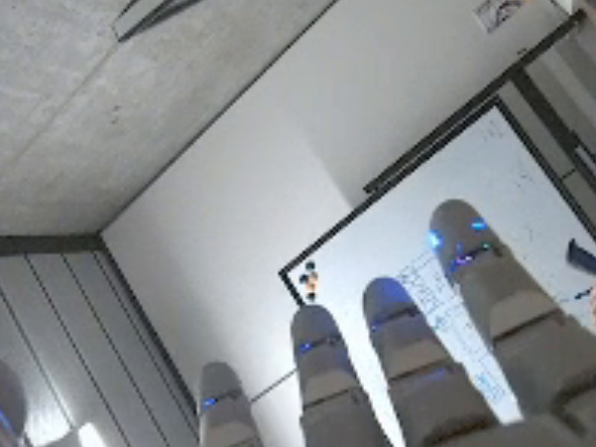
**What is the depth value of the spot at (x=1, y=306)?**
~187.7 cm.

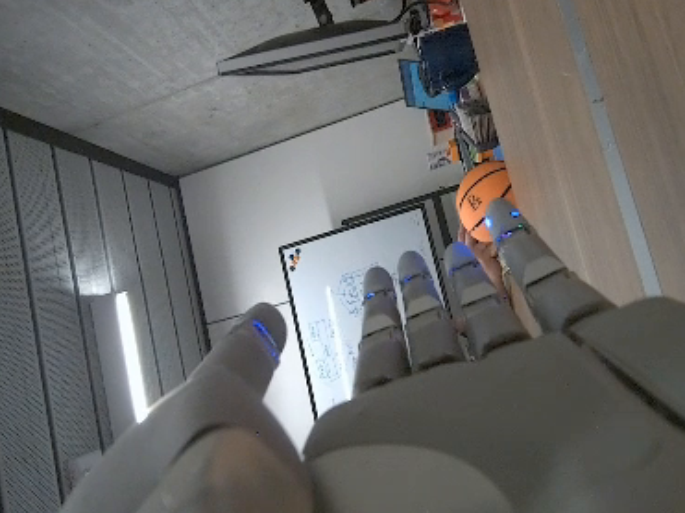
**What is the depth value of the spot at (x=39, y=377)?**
~142.3 cm.

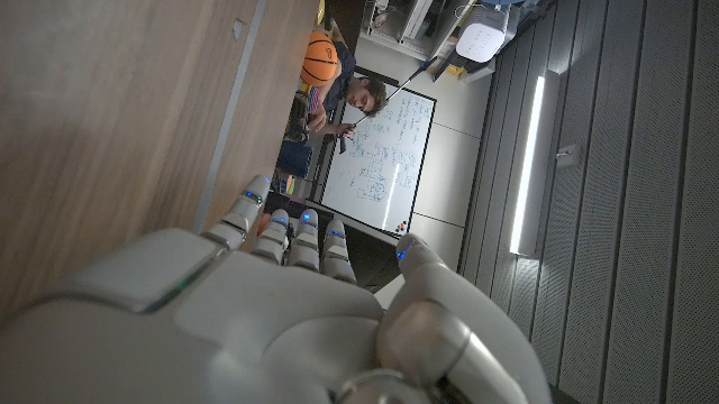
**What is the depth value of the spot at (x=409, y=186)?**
~205.3 cm.

